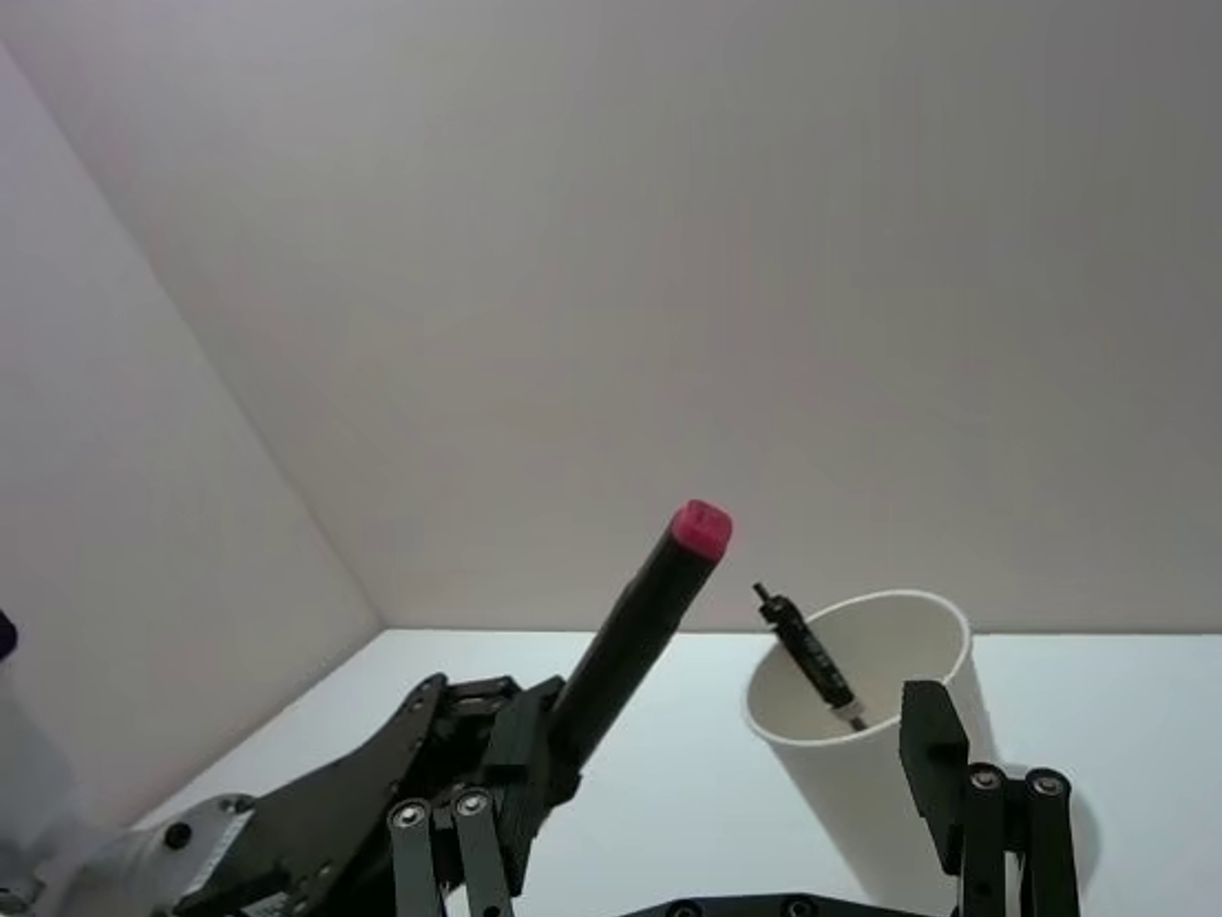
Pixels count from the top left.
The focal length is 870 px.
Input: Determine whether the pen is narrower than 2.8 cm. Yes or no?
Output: yes
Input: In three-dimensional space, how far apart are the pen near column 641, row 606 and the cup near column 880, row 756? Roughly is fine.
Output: About 13 cm.
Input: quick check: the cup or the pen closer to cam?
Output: It looks like the pen is nearer.
